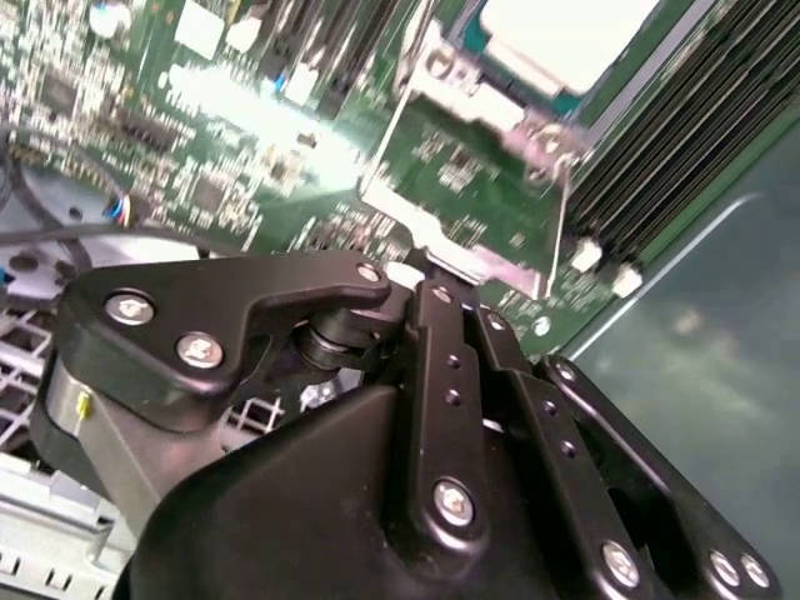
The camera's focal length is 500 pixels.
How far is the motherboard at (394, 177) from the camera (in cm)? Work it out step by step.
True span ≈ 24.6 cm
Edge pixels: (78, 177), (734, 177)
Apparent span = 734 − 78 = 656 px
Depth = focal length × true span / apparent span = 500 × 24.6 / 656 = 18.8 cm
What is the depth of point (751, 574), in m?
0.080
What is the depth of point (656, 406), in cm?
16.8
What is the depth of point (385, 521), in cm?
6.3
